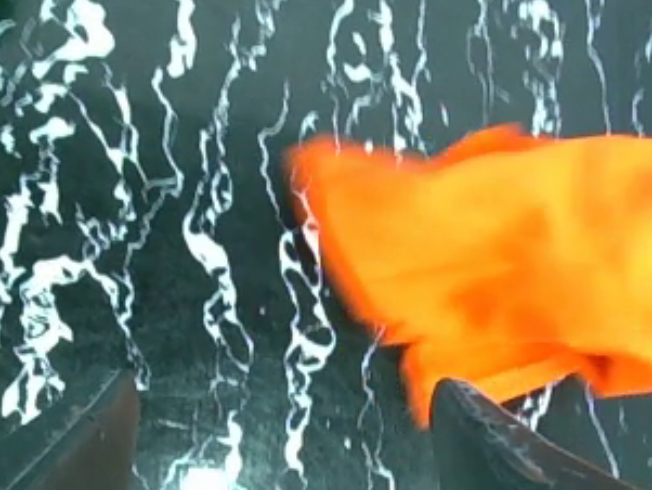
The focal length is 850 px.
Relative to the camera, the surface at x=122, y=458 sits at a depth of 5.2 inches.
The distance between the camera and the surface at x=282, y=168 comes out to 19.3 inches.
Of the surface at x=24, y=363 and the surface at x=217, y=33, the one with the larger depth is the surface at x=217, y=33.
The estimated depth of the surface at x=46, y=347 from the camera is 16.4 inches.
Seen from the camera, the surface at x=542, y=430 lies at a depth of 19.8 inches.
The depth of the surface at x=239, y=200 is 18.7 inches.
